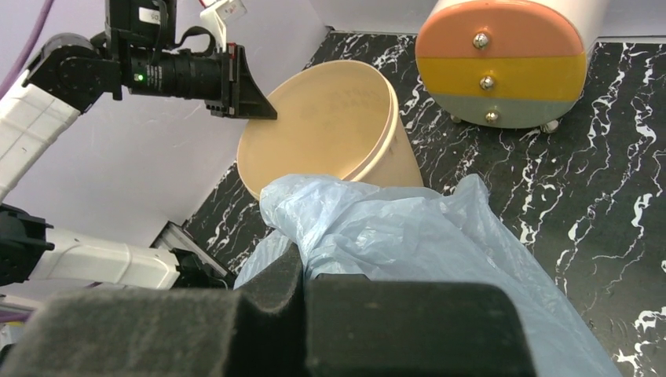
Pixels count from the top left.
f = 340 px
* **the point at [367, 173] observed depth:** 383 mm
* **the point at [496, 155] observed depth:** 579 mm
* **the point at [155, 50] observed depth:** 396 mm
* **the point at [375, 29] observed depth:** 919 mm
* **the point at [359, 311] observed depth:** 32 mm
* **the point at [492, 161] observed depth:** 578 mm
